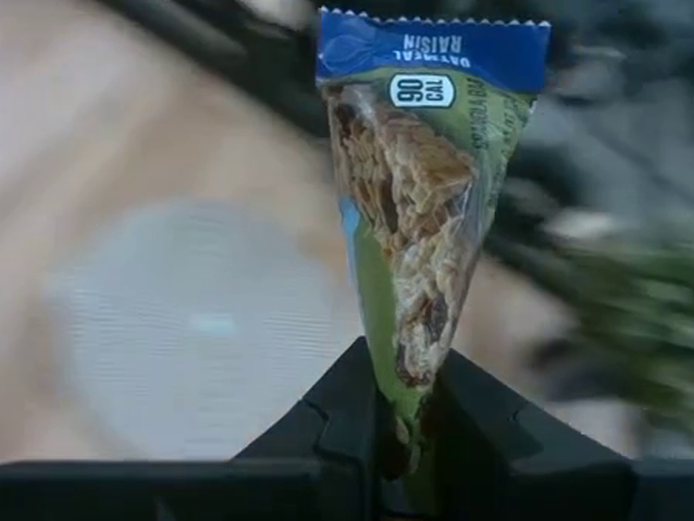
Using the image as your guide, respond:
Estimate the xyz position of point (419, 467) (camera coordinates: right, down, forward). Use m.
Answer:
(0.012, 0.033, 0.080)

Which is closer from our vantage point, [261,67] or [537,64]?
[537,64]

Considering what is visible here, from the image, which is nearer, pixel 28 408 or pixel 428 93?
pixel 428 93

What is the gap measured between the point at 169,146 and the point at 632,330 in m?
0.382

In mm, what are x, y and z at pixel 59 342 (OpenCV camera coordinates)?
(-177, 50, 306)

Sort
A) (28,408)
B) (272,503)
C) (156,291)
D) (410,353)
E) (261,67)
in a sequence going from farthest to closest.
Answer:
(261,67) > (156,291) > (28,408) > (410,353) > (272,503)

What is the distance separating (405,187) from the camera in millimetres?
83

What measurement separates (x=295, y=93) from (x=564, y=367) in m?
0.378

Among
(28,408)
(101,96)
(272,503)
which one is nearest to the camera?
(272,503)

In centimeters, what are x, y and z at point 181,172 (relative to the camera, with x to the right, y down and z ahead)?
(-13.3, -7.1, 40.6)

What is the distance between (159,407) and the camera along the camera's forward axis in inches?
12.16

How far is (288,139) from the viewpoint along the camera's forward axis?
0.478 metres

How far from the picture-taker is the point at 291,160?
468mm

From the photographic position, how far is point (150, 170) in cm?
39.4

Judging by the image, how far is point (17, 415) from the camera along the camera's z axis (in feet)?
0.916

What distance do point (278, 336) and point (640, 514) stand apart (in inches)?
13.52

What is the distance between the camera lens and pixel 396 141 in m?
0.085

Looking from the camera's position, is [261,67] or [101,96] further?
[261,67]

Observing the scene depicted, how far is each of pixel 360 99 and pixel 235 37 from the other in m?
0.442

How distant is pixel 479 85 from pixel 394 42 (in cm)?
1.7

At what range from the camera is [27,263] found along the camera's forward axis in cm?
32.0

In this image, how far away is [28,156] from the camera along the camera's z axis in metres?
0.353

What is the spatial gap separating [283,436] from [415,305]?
2.9 cm
